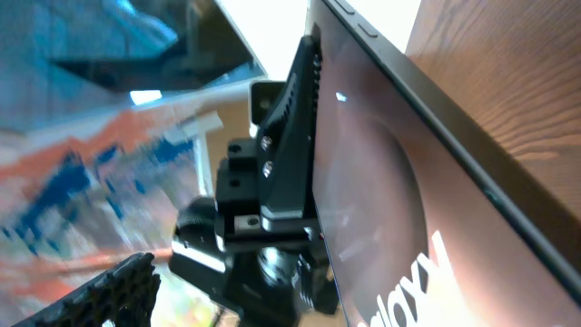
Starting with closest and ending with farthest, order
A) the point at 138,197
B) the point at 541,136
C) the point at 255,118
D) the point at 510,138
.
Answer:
the point at 255,118 < the point at 541,136 < the point at 510,138 < the point at 138,197

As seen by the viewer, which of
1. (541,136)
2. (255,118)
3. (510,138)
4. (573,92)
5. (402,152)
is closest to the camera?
(402,152)

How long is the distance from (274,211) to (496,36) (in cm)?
35.8

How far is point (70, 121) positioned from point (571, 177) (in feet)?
3.999

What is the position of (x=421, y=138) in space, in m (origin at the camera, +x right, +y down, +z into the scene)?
(0.030, -0.005, 0.066)

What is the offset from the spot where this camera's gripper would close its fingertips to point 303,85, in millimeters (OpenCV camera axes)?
(7, -66, 24)

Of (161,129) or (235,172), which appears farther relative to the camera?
(161,129)

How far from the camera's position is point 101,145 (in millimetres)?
933

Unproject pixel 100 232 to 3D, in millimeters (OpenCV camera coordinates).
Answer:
(-576, 215, 898)

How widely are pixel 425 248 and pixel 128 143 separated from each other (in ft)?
3.269

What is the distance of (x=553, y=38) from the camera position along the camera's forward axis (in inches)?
10.01

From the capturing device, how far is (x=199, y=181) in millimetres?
844

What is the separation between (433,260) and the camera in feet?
0.224

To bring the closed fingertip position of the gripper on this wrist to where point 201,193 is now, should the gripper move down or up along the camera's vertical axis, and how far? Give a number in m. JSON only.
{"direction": "down", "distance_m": 0.056}

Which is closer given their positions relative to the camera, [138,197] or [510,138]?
[510,138]

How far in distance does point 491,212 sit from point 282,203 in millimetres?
92

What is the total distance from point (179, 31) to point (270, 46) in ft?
0.659

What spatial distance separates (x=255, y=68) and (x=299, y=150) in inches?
28.02

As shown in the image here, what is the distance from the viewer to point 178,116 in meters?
0.881

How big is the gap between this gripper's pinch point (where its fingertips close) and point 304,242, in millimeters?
55

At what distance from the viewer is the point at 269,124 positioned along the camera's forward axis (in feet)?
0.467

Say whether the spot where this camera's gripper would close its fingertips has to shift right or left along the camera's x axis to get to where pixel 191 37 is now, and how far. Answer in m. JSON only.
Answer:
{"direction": "left", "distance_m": 0.216}

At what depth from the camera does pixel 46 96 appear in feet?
2.845

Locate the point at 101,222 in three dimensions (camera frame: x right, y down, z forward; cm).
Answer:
(-57.5, 18.8, 90.0)

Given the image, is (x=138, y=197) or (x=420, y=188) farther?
(x=138, y=197)

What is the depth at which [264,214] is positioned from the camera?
0.138 metres

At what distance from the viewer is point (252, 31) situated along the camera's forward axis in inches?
23.92
